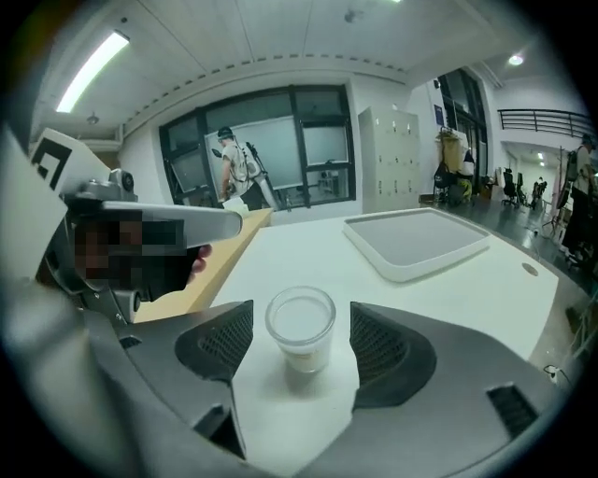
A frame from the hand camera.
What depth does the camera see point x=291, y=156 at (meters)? 2.26 meters
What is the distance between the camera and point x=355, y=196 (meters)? 2.54 meters
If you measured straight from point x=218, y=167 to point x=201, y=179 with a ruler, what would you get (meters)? 0.44 meters
